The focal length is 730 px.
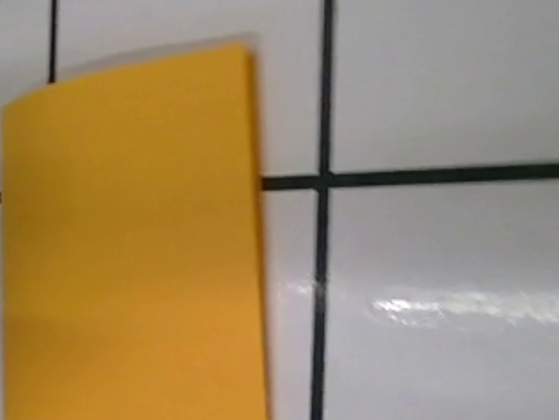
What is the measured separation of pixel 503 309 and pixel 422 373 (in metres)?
0.02

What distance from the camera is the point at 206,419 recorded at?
0.19 metres

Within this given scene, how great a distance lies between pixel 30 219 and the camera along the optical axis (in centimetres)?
23.6

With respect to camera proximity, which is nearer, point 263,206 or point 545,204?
point 545,204

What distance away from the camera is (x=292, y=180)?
18.7cm

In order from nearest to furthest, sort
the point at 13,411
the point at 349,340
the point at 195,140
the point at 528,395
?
the point at 528,395
the point at 349,340
the point at 195,140
the point at 13,411

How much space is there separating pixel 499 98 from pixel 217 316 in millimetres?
89

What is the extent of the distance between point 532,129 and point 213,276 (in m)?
0.09

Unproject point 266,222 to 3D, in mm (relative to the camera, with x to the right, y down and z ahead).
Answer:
(-3, 4, 190)

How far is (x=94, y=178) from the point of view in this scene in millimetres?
222

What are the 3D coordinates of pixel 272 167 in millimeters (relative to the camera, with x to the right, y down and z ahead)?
(-2, -11, 190)

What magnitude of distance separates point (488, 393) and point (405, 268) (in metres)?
0.03

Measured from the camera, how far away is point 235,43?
0.655 ft

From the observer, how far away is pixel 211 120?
201 mm

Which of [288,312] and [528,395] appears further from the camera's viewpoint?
[288,312]

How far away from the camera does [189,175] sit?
0.20 meters

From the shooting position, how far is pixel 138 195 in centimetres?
21.2

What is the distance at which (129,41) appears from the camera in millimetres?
220

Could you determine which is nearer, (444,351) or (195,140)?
(444,351)

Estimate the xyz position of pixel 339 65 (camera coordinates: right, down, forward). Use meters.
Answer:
(0.015, -0.035, 0.183)

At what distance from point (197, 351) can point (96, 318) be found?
0.130ft

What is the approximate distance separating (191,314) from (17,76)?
10.8 cm

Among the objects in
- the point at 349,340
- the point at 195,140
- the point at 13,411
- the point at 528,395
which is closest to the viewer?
the point at 528,395
